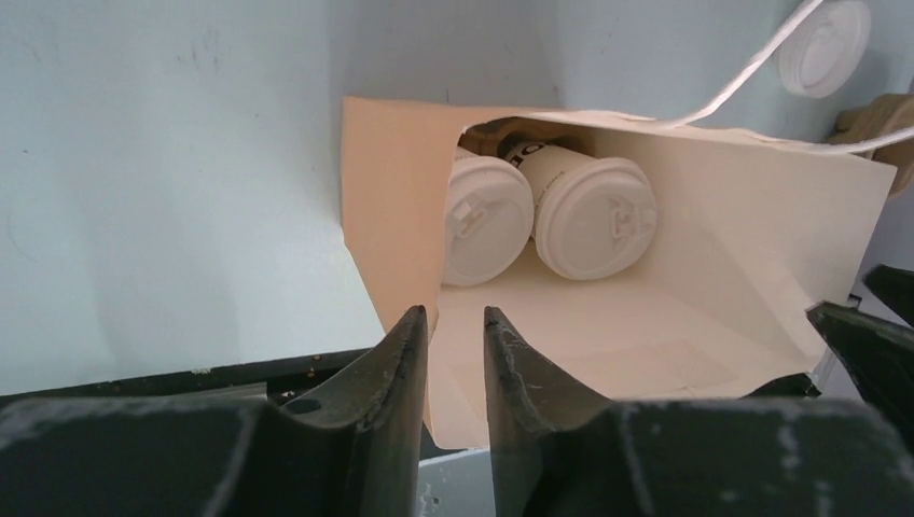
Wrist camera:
<question>In this image, is the cup near [595, 204] narrower than 11 cm?</question>
<answer>Yep.</answer>
<question>Find the distance between the brown paper bag near [683, 329] and the cup near [595, 204].</question>
<answer>Around 9.8 cm.</answer>
<question>Need depth of the white plastic lid near [489, 196] from the camera.</question>
<answer>Around 28.5 cm.</answer>
